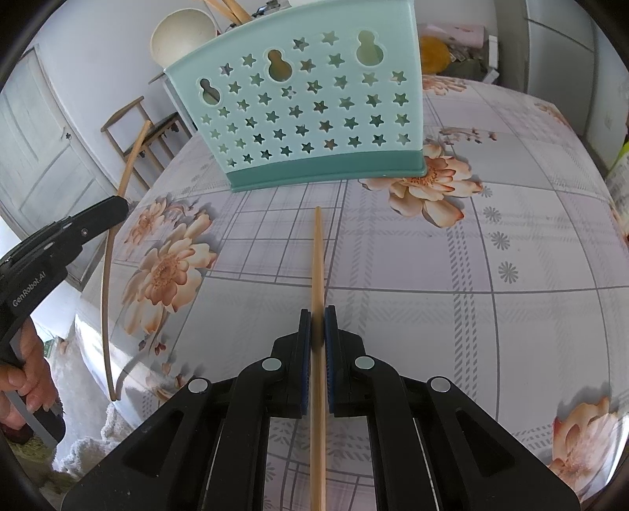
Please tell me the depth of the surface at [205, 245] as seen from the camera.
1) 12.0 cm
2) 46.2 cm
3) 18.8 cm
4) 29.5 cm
3)
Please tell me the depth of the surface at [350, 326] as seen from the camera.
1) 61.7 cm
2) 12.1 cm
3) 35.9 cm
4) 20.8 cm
2)
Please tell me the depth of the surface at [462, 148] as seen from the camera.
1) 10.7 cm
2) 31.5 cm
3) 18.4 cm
3)
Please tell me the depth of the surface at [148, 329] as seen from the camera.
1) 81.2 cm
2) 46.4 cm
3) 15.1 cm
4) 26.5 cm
3)
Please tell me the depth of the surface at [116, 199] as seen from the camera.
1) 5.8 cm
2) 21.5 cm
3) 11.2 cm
3)
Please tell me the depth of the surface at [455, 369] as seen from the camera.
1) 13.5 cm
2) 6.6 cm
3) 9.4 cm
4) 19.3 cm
3)
